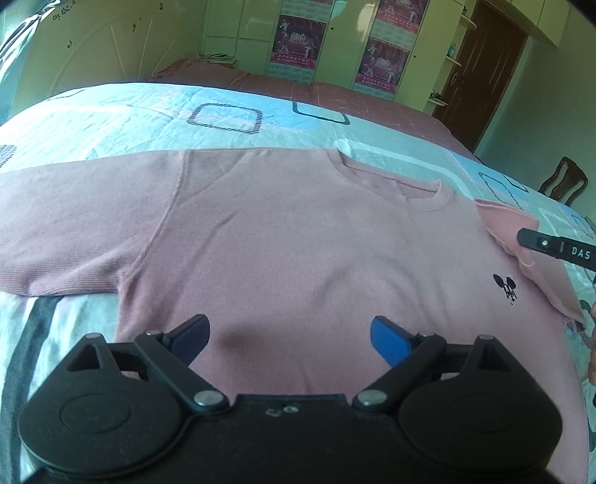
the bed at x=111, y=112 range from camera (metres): 0.322
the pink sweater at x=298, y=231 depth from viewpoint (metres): 0.236
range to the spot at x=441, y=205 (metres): 0.334
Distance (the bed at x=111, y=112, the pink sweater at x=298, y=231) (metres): 0.358
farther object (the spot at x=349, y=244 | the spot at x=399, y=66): spot at x=399, y=66
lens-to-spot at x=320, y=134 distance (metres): 0.398
